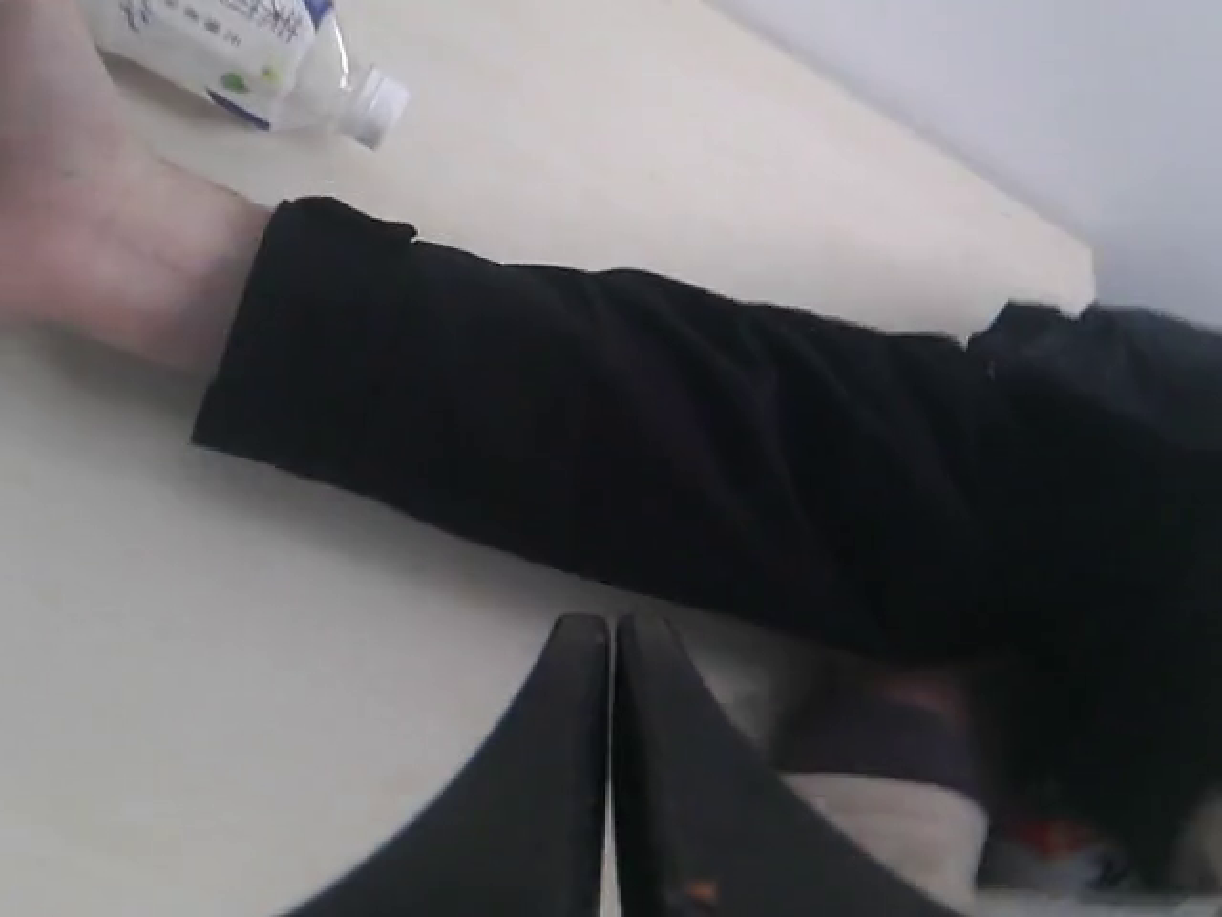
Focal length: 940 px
From this photo, how wide is the black sleeve?
~4.7 inches.
What's the minimum gripper opening that fits around the white cap?
~0.8 inches.
